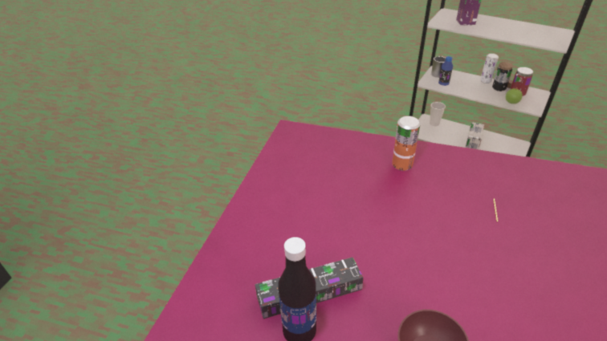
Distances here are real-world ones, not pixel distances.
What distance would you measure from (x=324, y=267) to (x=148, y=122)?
196.7 cm

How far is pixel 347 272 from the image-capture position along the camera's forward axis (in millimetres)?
823

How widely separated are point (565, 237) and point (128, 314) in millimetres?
1390

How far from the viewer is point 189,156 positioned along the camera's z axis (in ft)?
7.40

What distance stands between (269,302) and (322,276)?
111mm

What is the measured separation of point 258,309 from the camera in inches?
31.96

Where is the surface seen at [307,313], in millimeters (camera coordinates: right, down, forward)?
(7, 230, 698)

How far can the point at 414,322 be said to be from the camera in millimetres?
757

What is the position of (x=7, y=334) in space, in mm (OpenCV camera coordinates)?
(-1017, 567, 1505)

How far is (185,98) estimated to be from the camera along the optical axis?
106.62 inches

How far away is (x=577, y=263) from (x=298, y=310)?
594 millimetres

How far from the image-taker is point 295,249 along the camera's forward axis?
2.044ft

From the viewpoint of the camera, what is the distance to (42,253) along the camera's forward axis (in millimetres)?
1781

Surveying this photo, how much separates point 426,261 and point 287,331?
330 millimetres

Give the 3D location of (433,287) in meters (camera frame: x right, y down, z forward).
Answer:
(0.251, 0.227, 0.839)

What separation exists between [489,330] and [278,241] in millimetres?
441

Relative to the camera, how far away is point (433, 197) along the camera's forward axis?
1.03 metres

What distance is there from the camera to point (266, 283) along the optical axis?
0.81 metres
